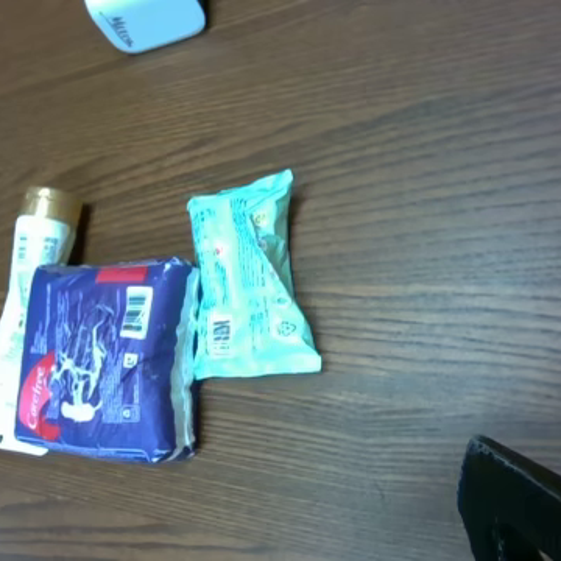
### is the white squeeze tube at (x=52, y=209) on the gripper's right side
no

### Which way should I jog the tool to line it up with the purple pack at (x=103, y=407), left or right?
left

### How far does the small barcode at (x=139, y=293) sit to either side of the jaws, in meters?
left: 0.047 meters

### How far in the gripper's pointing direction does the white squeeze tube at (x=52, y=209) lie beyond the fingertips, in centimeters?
31.3 centimeters

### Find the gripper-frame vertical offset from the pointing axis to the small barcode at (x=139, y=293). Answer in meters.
down: 0.072 meters

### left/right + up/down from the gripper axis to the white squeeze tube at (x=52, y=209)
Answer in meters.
left: 0.128 meters; down: 0.045 meters

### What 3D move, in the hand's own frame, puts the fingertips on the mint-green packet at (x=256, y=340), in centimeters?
right: 2.7 centimeters; down: 9.7 centimeters; forward: 20.2 centimeters

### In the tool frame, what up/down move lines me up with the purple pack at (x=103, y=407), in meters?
down: 0.133 meters

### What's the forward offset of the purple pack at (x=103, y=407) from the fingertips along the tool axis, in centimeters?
18.1 centimeters

